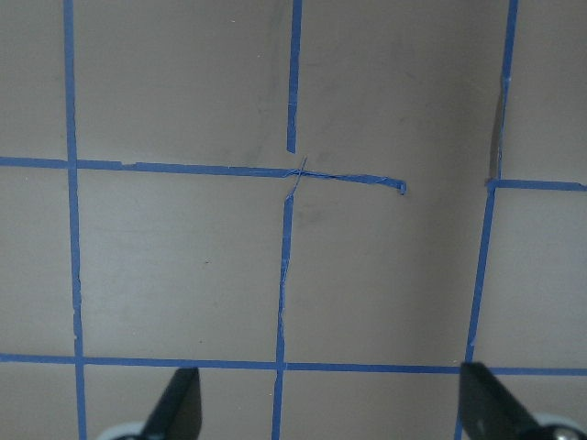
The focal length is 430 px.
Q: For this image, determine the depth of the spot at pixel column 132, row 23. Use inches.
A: 17.8 inches
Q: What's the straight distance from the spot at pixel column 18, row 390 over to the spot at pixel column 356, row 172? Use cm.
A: 48.7 centimeters
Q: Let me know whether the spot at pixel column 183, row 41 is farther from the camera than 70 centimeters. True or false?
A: false
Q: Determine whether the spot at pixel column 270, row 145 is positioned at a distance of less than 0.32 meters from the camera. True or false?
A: false
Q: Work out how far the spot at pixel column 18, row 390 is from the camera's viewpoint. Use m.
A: 0.519 meters
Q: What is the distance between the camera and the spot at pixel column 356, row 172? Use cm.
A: 48.9 centimeters
